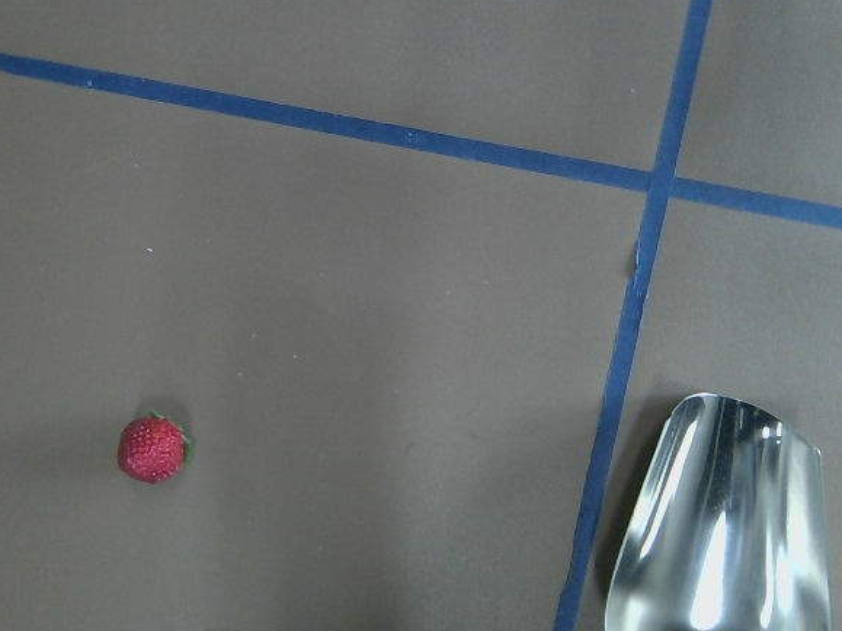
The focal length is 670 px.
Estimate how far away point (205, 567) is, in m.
0.34
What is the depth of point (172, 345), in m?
0.34
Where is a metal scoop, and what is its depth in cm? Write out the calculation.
Pixel: (714, 513)
Edges: (633, 511), (825, 511)
Apparent size = 825 - 633 = 192 px
True size ≈ 8.6 cm
Distance from the camera = focal length * true size / apparent size = 670 * 8.6 / 192 = 30.0 cm
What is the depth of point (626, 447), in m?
0.33
